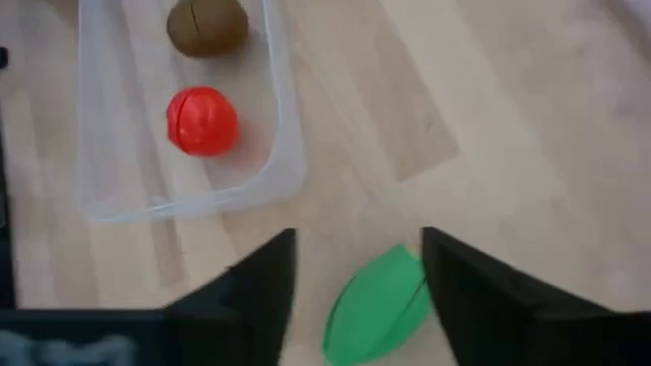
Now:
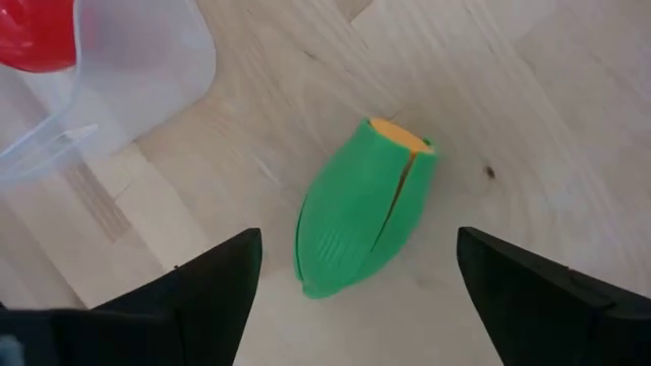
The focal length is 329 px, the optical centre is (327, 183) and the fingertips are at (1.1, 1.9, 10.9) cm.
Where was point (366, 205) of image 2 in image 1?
[392, 297]
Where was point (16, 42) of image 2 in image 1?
[192, 135]
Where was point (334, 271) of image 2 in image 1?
[356, 343]
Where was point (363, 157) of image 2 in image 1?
[396, 265]
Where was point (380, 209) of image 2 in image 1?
[400, 302]
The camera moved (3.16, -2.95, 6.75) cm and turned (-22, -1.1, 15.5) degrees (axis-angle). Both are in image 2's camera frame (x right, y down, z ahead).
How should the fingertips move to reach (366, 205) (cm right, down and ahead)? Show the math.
Match in image 1: (392, 297)
Lens distortion: small
Corrected for the turn = (392, 297) rotated by (22, 1.1, -15.5) degrees = (406, 147)
Parallax in y = 147 − 205 = -58 px
Pixels from centre = 147 − 183 = -36 px
Depth = (focal length × move down − pixels from centre × move ahead) ÷ parallax = (329 × (-2.95) − (-36) × 6.75) ÷ (-58) = (-970.55 − (-243)) ÷ (-58) = -727.55 ÷ (-58) = 12.5 cm
Right of the camera = (x − centre x) × depth ÷ focal length = (366 − 327) × 12.5 ÷ 329 = 1.5 cm
Down from the camera = (y − centre y) × depth ÷ focal length = (205 − 183) × 12.5 ÷ 329 = 0.8 cm
Offset = (right, down, depth) − fingertips = (1.5, 0.8, 12.5) − (1.1, 1.9, 10.9) = (0.4, -1.1, 1.6) cm
Is that point where the fingertips would close? no
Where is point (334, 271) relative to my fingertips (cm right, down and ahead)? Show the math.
Match in image 1: (356, 343)
Lens distortion: small
Corrected for the turn = (356, 343) rotated by (22, 1.1, -15.5) degrees = (381, 195)
Parallax in y = 195 − 271 = -76 px
Pixels from centre = 195 − 183 = 12 px
Depth = (focal length × move down − pixels from centre × move ahead) ÷ parallax = (329 × (-2.95) − 12 × 6.75) ÷ (-76) = (-970.55 − 81) ÷ (-76) = -1051.55 ÷ (-76) = 13.8 cm
Right of the camera = (x − centre x) × depth ÷ focal length = (334 − 327) × 13.8 ÷ 329 = 0.3 cm
Down from the camera = (y − centre y) × depth ÷ focal length = (271 − 183) × 13.8 ÷ 329 = 3.7 cm
Offset = (right, down, depth) − fingertips = (0.3, 3.7, 13.8) − (1.1, 1.9, 10.9) = (-0.8, 1.8, 2.9) cm
Is that point where the fingertips would close? no
